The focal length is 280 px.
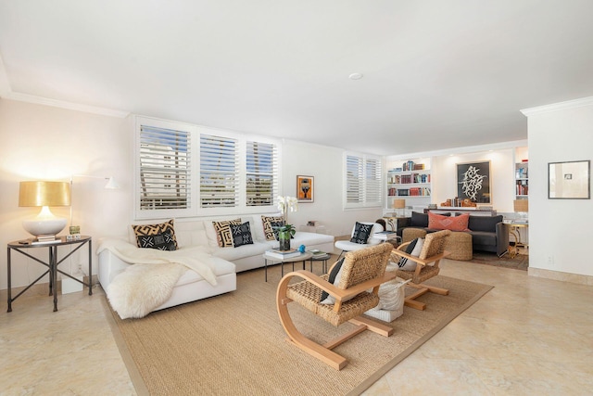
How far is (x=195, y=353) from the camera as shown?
2.32 metres

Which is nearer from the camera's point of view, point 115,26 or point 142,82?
point 115,26

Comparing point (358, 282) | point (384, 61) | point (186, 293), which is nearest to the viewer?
point (358, 282)

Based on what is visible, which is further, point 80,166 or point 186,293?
point 80,166

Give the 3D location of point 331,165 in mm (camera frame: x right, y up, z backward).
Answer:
(922, 861, -7555)

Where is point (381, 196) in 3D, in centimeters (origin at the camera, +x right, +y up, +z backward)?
(273, 6, -918)

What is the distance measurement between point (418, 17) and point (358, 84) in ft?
4.18

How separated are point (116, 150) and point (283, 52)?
3.23 meters

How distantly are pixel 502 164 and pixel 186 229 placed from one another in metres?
7.61

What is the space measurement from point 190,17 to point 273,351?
267cm

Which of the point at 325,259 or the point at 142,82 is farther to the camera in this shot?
the point at 325,259

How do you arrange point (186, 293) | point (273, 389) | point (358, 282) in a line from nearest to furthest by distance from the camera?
point (273, 389)
point (358, 282)
point (186, 293)

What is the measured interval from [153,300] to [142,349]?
0.66 metres

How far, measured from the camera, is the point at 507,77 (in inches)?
125

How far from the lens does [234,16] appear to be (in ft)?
6.87

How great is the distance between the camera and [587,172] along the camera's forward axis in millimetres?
4020

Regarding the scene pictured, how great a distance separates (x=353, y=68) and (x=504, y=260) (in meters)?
5.08

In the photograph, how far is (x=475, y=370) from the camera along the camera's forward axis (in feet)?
6.84

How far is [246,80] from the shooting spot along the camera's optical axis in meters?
3.23

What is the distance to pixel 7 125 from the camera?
11.8ft

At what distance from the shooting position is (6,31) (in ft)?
7.43

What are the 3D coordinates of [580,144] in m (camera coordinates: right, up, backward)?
(4.08, 0.77, -4.09)

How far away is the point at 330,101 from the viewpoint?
3949 mm
